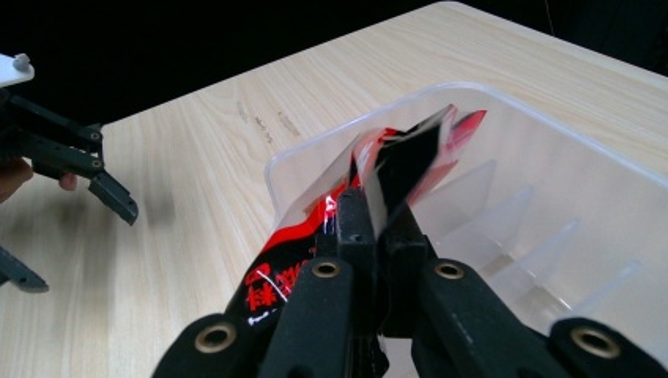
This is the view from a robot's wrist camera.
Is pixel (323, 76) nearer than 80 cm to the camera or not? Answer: Yes.
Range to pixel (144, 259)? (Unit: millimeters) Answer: Maybe 258 mm.
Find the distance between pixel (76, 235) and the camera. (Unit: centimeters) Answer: 28.6 cm or so.
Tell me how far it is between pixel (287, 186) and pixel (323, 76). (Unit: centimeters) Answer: I get 25.7 cm.
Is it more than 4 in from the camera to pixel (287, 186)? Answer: Yes.
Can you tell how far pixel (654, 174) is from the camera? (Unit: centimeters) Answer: Roughly 13.0 cm.
